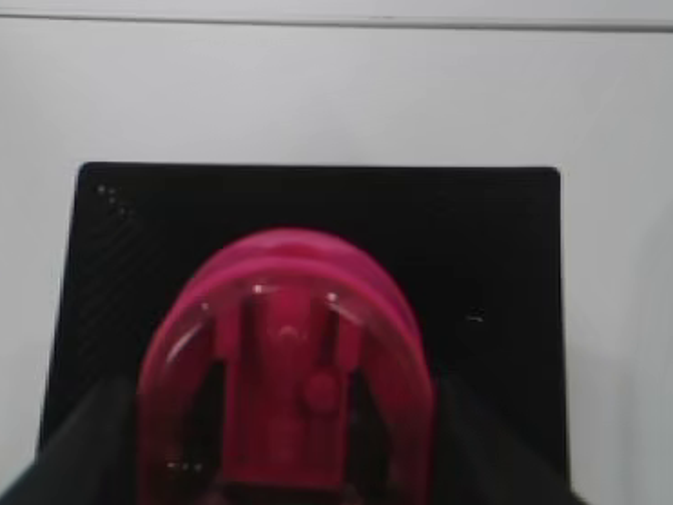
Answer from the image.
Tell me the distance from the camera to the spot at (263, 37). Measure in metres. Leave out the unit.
0.259
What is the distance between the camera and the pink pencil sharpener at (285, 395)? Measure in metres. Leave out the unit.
0.108
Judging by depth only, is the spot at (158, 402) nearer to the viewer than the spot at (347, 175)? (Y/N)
Y
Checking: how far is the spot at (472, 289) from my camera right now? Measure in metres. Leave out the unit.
0.127
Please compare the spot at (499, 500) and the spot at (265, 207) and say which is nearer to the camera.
spot at (499, 500)
